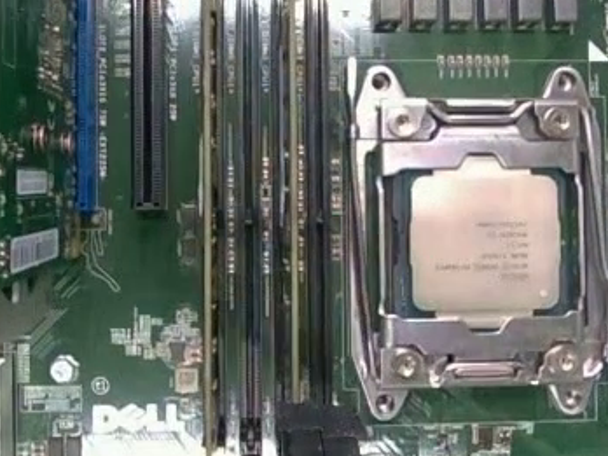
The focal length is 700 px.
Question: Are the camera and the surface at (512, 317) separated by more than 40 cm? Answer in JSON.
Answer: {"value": false}

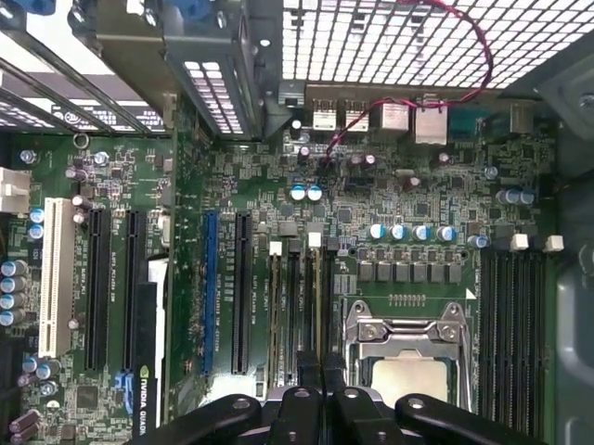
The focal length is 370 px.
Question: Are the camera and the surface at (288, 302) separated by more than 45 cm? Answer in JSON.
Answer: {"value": false}

